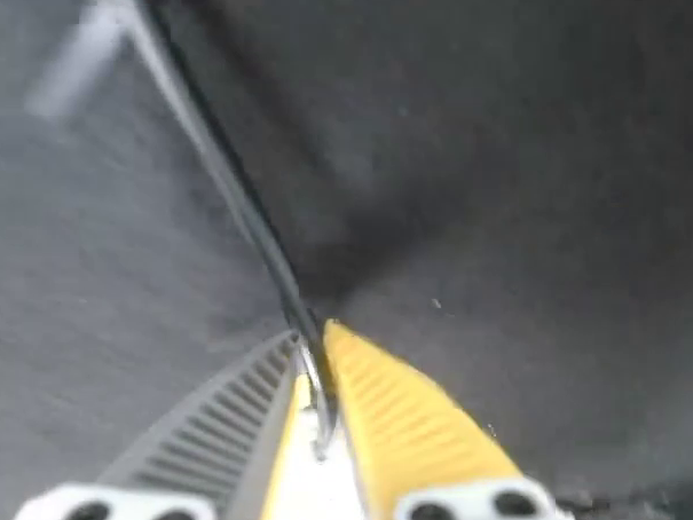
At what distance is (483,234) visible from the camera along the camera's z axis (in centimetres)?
11.3

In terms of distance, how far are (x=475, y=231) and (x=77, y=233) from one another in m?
0.080

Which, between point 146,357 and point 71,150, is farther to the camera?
point 146,357

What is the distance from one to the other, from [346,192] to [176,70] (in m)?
0.038

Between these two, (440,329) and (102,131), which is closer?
(102,131)

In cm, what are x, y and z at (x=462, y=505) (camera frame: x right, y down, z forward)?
(1.6, 3.3, 7.1)

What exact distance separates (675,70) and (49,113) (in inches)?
4.11

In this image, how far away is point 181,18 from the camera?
7.4cm

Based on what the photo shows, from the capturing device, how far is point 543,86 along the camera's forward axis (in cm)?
9.0

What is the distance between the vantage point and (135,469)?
0.260ft

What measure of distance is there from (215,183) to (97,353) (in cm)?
5.9

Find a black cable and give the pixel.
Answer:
(211, 159)

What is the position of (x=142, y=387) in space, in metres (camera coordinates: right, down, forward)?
(-0.054, 0.034, 0.137)

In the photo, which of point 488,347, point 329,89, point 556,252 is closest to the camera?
point 329,89

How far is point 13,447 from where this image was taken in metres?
0.151

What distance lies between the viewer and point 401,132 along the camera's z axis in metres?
0.092

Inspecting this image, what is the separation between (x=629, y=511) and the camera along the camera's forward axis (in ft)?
0.833

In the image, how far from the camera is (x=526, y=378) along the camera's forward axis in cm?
15.8
